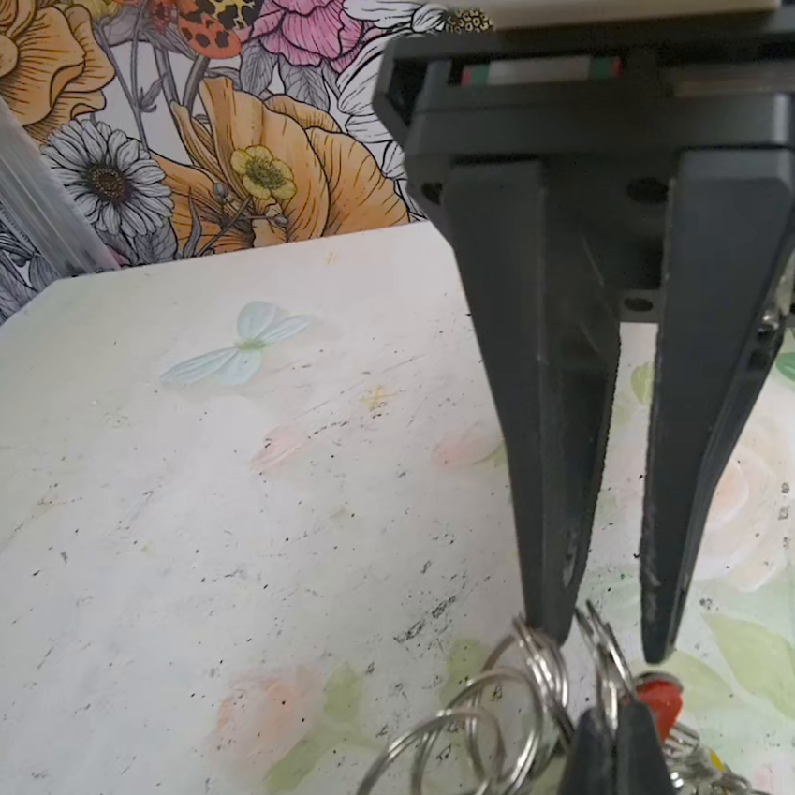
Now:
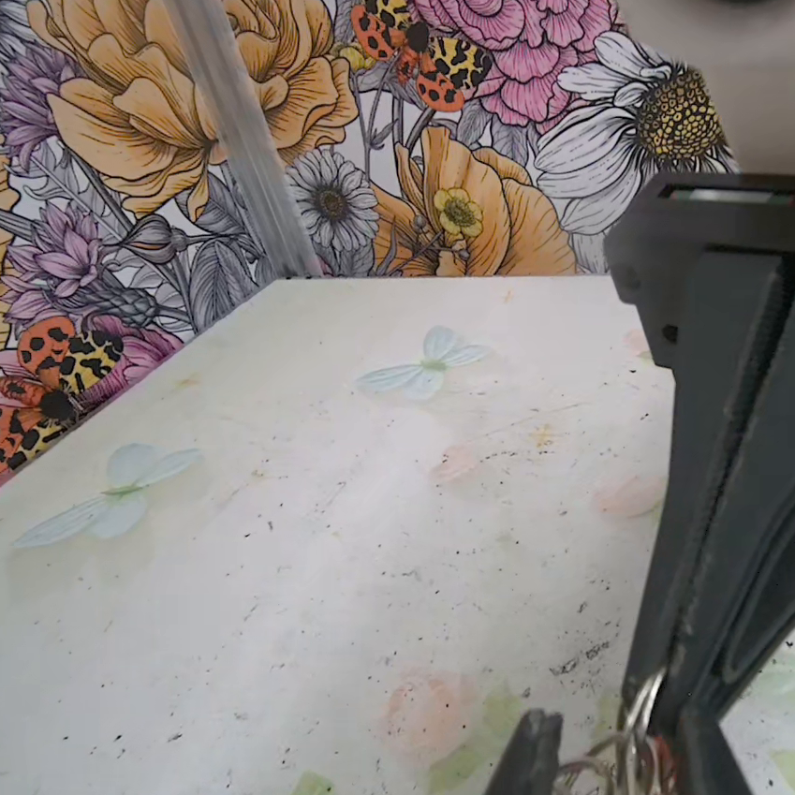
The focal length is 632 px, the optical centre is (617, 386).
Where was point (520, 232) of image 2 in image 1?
[339, 187]
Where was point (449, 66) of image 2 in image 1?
[214, 3]
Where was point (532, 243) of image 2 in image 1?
[355, 197]
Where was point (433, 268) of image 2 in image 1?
[248, 240]
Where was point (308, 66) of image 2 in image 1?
[37, 20]
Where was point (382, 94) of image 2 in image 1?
[139, 45]
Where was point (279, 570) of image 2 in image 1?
[78, 603]
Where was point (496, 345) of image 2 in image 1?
[319, 311]
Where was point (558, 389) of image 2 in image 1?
[389, 346]
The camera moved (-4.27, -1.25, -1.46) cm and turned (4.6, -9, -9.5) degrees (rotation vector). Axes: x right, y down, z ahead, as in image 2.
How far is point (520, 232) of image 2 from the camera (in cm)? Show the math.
Same point in image 1: (339, 187)
Lens distortion: small, but non-square pixels can throw off triangulation
Estimated depth ≈ 75.5 cm
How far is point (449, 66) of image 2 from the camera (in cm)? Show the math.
Same point in image 1: (214, 3)
Lens distortion: small, but non-square pixels can throw off triangulation
Estimated depth ≈ 66.9 cm
